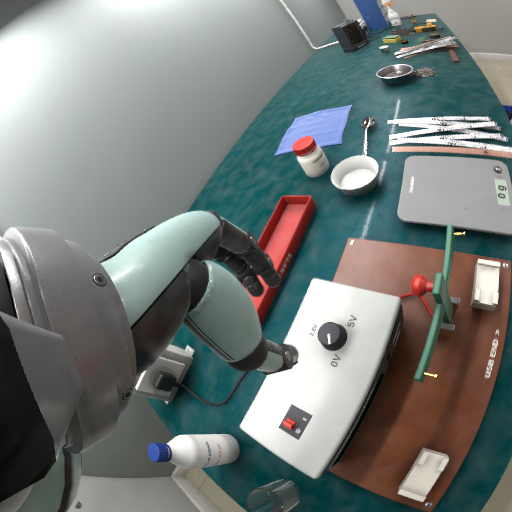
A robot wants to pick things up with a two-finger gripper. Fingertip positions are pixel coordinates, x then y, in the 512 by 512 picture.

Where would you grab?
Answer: [[466, 283], [502, 290]]

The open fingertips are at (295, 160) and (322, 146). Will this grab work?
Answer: Yes

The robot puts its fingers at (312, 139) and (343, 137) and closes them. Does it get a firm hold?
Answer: No

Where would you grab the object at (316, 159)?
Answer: [[294, 161], [323, 145]]

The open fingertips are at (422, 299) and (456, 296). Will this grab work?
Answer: Yes

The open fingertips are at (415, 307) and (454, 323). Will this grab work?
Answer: Yes

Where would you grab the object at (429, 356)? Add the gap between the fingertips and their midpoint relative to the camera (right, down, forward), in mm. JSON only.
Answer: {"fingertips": [[421, 295], [456, 299]], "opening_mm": 39, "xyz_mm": [179, 41, 185]}

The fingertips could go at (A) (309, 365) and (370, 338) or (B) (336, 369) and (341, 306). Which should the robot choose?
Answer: B

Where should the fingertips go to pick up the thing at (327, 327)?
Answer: [[319, 355], [348, 319]]

